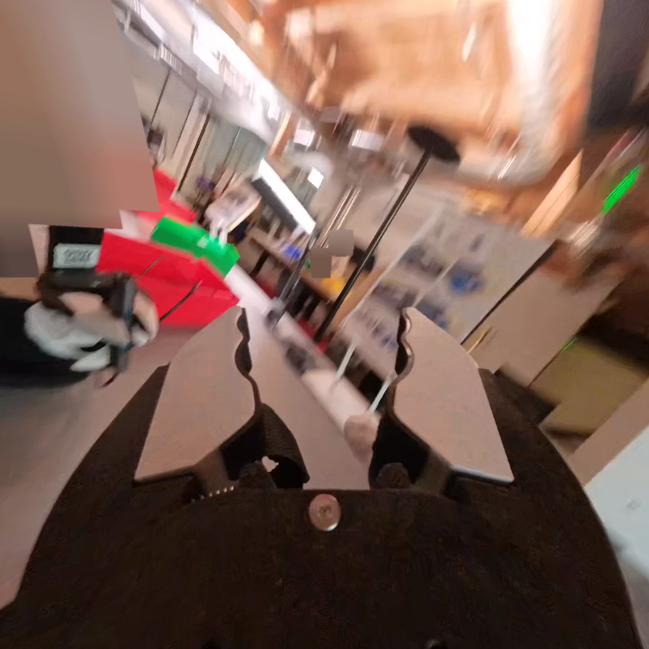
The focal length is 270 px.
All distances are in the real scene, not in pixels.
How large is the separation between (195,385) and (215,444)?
23 millimetres

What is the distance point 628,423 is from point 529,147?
3.66 metres

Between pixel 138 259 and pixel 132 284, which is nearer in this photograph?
pixel 132 284

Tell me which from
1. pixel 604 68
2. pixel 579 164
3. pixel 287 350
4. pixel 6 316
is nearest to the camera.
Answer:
pixel 6 316

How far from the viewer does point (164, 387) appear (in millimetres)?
80

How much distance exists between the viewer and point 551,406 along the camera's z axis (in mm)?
1976

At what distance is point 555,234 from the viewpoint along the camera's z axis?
3562 millimetres

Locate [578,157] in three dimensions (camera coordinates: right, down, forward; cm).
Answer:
(171.0, -112.3, 183.3)

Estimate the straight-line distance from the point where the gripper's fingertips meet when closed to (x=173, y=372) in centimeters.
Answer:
7.9

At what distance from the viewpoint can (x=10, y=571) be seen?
0.20 m

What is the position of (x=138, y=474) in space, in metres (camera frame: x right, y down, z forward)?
(-0.040, 0.032, 0.059)

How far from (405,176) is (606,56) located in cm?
349.2

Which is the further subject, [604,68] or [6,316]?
[604,68]

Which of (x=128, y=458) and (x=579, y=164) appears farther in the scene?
(x=579, y=164)

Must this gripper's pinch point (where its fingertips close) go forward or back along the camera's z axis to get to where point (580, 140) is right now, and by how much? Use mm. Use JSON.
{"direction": "forward", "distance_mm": 1531}

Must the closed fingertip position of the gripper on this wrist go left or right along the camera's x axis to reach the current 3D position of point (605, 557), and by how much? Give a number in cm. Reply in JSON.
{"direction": "right", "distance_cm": 5.0}

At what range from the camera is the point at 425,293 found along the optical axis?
0.67 meters

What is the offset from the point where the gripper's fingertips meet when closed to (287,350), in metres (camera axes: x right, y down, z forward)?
(-0.114, 0.088, 0.689)

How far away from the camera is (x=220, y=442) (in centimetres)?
6.5

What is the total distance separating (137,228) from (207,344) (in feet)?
4.08

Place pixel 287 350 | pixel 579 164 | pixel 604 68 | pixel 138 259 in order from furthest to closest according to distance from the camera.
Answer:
pixel 579 164, pixel 604 68, pixel 287 350, pixel 138 259

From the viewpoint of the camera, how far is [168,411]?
0.07m

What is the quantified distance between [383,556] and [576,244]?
467.4 cm

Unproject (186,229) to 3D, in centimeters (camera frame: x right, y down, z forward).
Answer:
(-58.1, -39.9, 114.3)

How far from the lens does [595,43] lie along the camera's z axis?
3.964 feet

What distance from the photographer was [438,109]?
10.697 ft

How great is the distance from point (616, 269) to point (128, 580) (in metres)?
6.96
